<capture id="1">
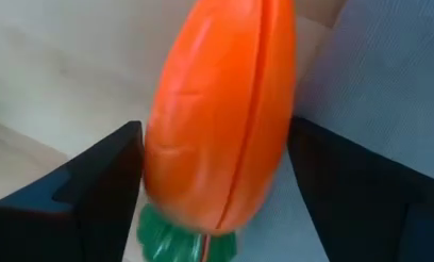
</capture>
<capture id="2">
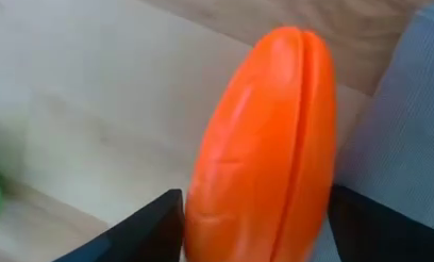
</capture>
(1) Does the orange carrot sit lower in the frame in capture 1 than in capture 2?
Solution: no
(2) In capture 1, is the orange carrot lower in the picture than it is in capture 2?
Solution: no
